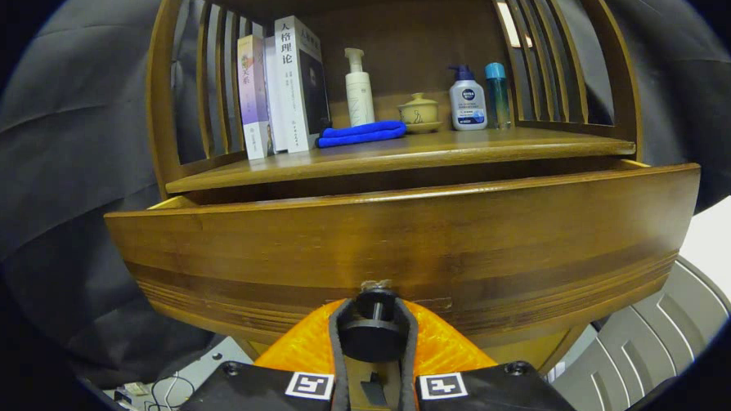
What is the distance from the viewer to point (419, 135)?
426 millimetres

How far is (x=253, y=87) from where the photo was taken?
35.2 centimetres

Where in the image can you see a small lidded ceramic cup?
[419,112]

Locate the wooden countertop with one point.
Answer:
(544,142)

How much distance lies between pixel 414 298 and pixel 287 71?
15.60 inches

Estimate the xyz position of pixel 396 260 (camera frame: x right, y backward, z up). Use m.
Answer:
(0.017, -0.144, -0.035)

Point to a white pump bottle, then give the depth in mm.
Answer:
(359, 89), 428 mm

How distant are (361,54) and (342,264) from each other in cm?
44.9

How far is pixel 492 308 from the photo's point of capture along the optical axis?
5.76 inches

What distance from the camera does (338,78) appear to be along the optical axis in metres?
0.515

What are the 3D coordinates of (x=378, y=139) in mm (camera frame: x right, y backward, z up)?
(19, -394, 115)

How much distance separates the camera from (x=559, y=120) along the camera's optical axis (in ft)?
1.022

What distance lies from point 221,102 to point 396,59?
14.31 inches

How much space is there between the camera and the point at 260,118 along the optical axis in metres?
0.377

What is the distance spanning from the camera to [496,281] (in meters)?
0.140

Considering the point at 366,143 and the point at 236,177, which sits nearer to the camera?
the point at 236,177

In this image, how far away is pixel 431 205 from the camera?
0.429 feet

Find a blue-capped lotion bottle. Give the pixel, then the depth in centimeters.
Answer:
[468,99], 41.5 centimeters

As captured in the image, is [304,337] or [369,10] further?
[369,10]

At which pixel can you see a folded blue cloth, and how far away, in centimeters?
[362,132], 39.8 centimeters

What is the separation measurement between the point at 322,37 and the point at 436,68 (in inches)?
10.54

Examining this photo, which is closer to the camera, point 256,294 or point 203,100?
point 256,294
